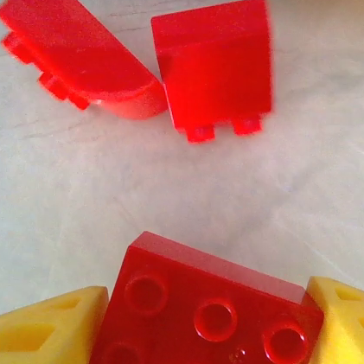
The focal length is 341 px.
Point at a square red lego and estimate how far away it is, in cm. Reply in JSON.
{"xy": [214, 64], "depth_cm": 9.2}
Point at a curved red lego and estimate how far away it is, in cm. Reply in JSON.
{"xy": [76, 55], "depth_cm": 9.2}
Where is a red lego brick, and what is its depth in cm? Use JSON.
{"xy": [201, 310], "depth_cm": 7.3}
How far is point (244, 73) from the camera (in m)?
0.09
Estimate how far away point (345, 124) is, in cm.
11.9
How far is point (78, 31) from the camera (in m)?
0.09
